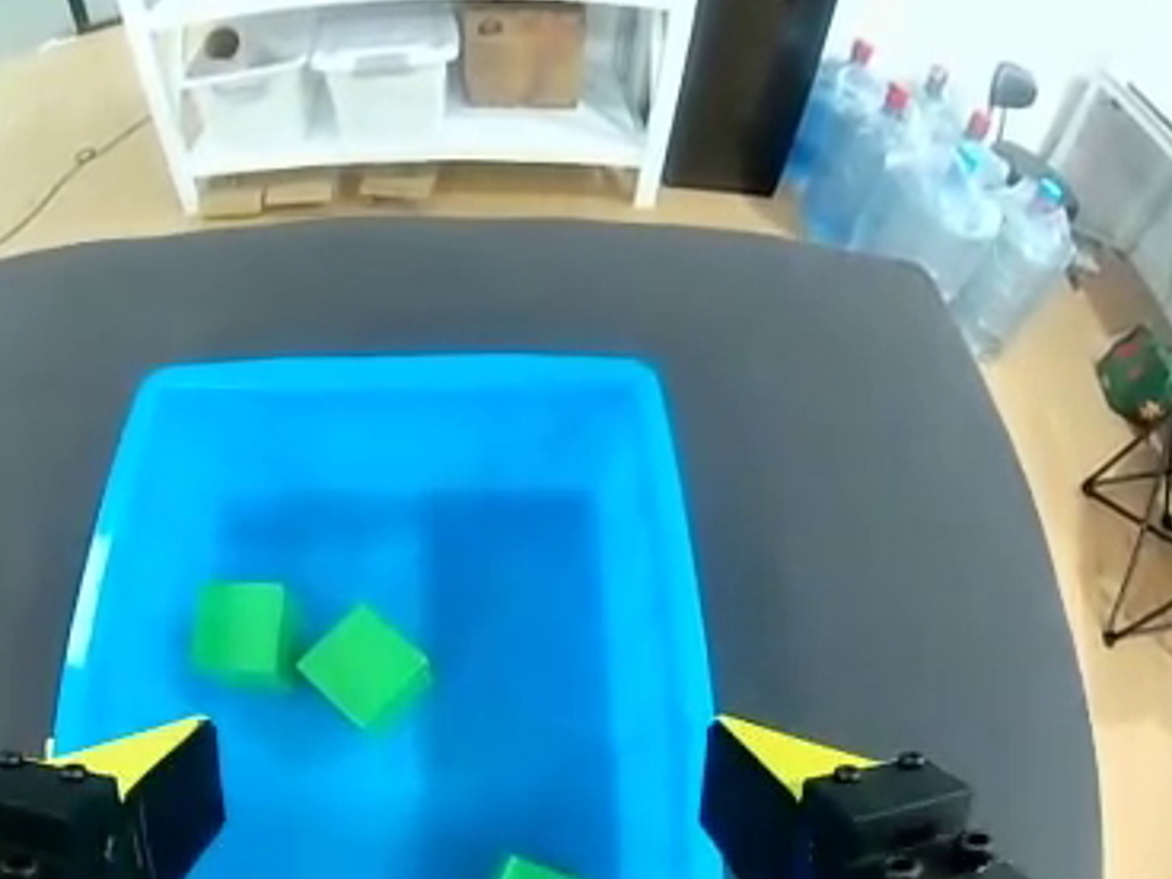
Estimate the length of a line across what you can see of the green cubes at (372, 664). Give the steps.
Actual span ≈ 3.1 cm
Edges: (331, 707), (403, 634)
Apparent span = √((403 - 331)² + (707 - 634)²) = 103 px
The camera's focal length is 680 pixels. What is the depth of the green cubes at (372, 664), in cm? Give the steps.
Depth = focal length · actual span / apparent span = 680 · 3.1 / 103 = 20.5 cm
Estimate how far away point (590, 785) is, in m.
0.207
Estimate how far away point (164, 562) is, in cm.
20.7
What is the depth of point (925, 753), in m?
0.212
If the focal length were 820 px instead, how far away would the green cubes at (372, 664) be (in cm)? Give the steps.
Depth = focal length · actual span / apparent span = 820 · 3.1 / 103 = 24.7 cm
